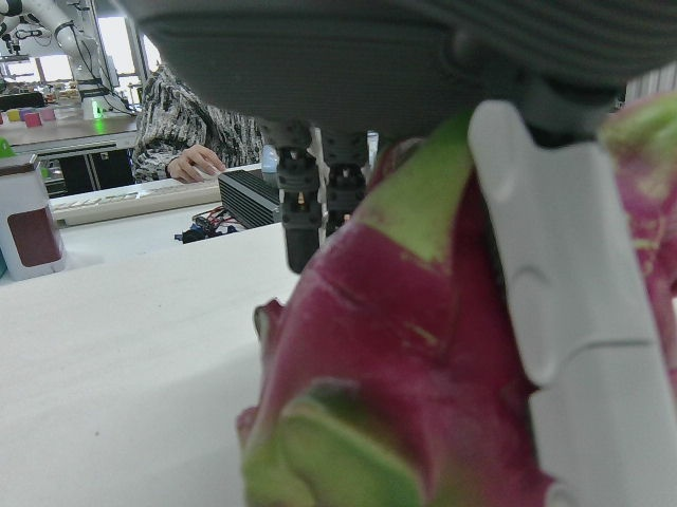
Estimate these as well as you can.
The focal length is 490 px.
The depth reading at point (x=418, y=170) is 84 mm.
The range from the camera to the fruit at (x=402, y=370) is 82 mm.
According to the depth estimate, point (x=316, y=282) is 89 mm from the camera.
